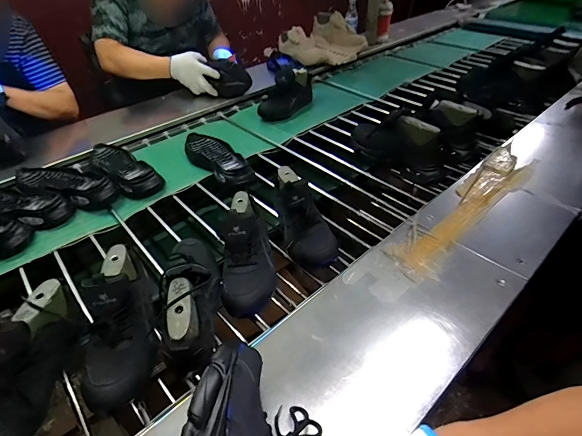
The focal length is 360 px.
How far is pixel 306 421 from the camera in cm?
45.5

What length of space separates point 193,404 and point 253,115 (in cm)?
102.5

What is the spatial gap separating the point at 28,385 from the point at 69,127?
3.314 ft

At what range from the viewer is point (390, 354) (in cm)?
52.4

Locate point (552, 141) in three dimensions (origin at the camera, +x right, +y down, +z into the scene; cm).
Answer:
(78.4, -22.8, 108.4)

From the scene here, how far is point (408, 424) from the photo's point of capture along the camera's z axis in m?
0.453

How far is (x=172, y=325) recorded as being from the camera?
497 mm

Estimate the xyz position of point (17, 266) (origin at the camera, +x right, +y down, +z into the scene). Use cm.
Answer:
(-55.7, 9.8, 73.7)

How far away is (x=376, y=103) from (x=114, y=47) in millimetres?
928

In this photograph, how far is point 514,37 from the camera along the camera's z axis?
5.888 ft

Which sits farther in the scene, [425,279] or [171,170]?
[171,170]

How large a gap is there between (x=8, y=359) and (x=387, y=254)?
0.595 m

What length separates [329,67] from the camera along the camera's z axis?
150.0 centimetres

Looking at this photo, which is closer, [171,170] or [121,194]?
[121,194]

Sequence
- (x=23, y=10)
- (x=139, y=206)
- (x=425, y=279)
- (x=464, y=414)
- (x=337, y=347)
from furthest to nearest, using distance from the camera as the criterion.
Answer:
(x=23, y=10) → (x=464, y=414) → (x=139, y=206) → (x=425, y=279) → (x=337, y=347)

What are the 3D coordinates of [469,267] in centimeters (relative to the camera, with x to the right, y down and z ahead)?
(31.8, 8.8, 64.4)

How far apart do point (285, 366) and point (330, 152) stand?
0.669 m

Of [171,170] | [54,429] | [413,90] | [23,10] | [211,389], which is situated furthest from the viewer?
[23,10]

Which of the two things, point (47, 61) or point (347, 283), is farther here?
point (47, 61)

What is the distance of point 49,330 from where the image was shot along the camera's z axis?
0.529 m

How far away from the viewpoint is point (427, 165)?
874 millimetres

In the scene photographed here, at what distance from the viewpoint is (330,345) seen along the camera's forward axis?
21.25 inches

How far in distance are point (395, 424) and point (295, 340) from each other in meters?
0.170
